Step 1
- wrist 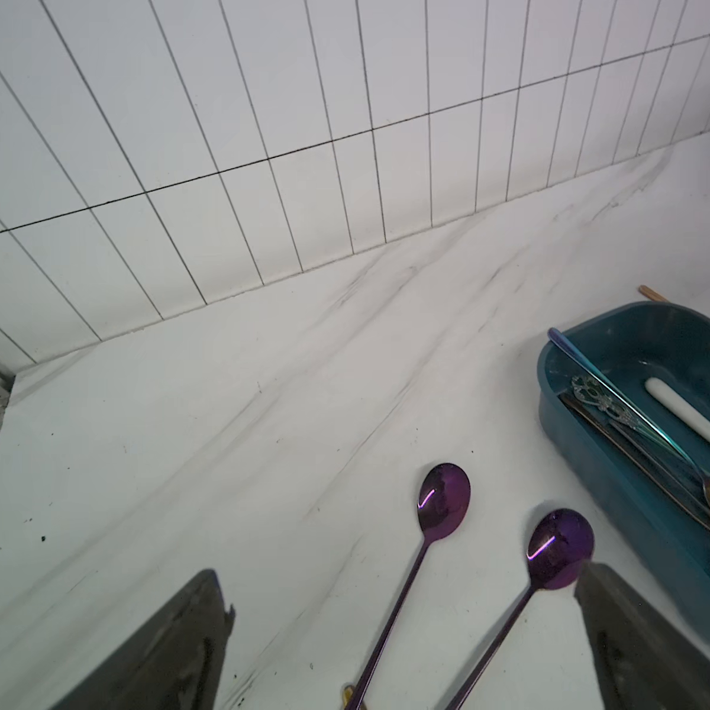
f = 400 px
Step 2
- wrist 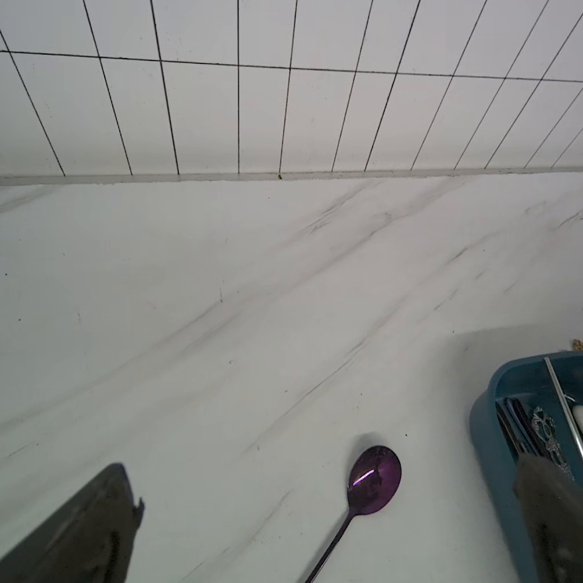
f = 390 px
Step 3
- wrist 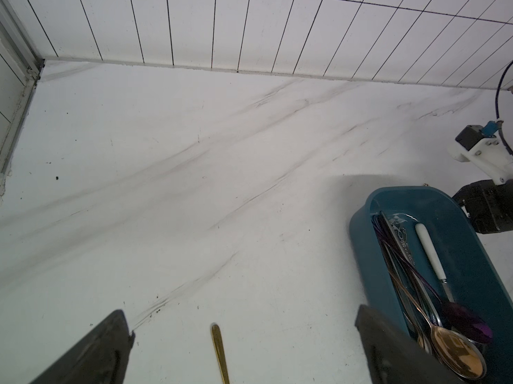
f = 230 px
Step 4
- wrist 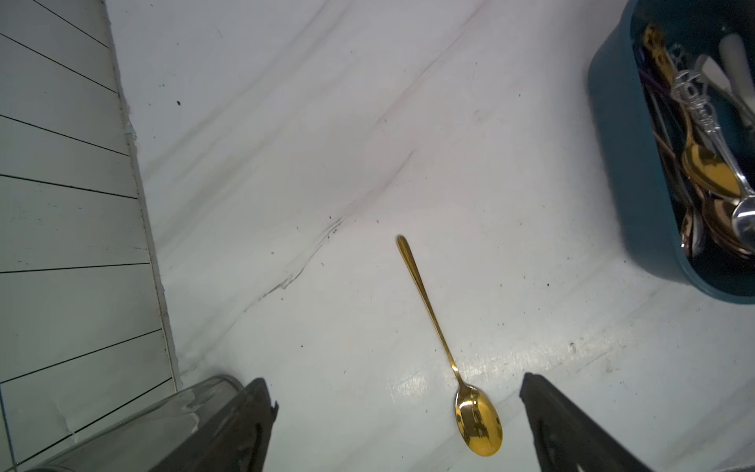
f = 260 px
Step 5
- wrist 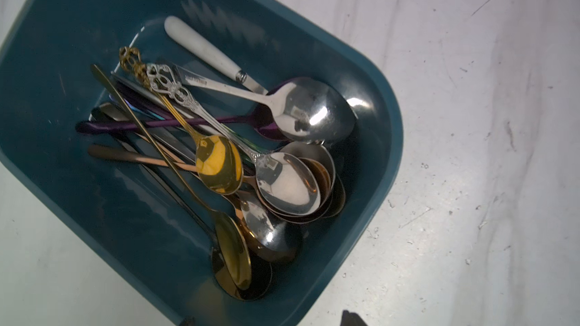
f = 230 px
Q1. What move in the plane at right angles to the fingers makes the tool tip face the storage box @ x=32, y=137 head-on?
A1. 6.3 inches left; 1.9 inches up.

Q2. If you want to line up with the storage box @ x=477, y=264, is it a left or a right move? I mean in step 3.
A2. Right.

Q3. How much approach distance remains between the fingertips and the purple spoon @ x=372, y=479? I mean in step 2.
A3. Approximately 5.8 inches.

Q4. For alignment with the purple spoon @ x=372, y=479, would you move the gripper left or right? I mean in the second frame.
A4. Right.

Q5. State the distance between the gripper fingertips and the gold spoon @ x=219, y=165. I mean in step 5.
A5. Approximately 3.5 inches.

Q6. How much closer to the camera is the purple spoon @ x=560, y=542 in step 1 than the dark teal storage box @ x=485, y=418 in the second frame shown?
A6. 2.6 inches.

